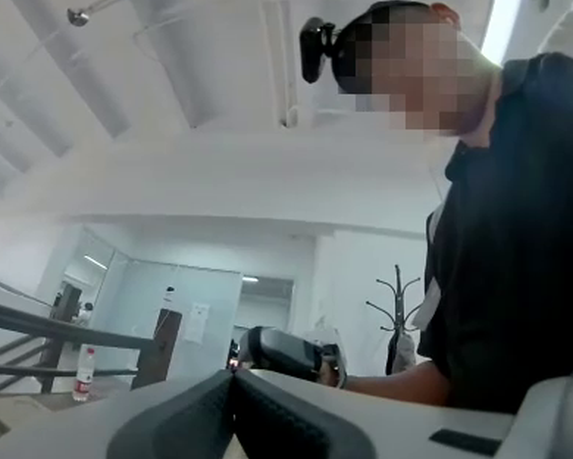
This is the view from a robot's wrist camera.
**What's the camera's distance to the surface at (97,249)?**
About 329 centimeters.

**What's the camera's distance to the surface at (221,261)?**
About 399 centimeters.

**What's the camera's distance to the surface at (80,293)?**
About 182 centimeters.

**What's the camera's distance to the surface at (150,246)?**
About 408 centimeters.

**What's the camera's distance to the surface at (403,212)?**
About 215 centimeters.

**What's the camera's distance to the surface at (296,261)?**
About 403 centimeters.

